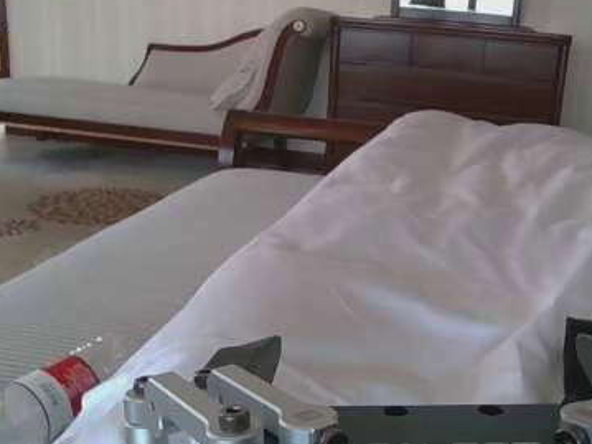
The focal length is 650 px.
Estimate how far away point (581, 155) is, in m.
1.25
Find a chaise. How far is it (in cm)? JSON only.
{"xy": [185, 88], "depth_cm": 366.7}
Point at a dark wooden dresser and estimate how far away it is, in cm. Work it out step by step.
Pixel: (394, 66)
Edges: (332, 69), (564, 79)
Span in pixels = sqrt((564 - 332)^2 + (79 - 69)^2) = 232 px
Physical span: about 112.7 cm
Distance from the camera = focal length * physical span / span in pixels = 650 * 112.7 / 232 = 315.8 cm
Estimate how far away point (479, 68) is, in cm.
312.9
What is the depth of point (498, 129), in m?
1.50
